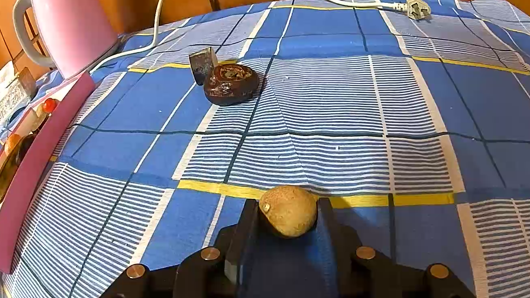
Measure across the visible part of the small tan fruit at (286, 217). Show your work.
True size ≈ 2.4 cm
Endpoints: (285, 237), (289, 185)
Size in the image = √((289 − 285)² + (237 − 185)²) = 52 px
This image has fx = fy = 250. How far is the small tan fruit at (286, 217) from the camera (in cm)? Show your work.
Depth = focal length × true size / size in the image = 250 × 2.4 / 52 = 11.5 cm
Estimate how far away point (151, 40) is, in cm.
37.0
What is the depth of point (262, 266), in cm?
10.3
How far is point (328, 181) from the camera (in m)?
0.133
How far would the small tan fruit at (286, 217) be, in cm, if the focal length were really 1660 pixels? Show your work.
Depth = focal length × true size / size in the image = 1660 × 2.4 / 52 = 76.6 cm
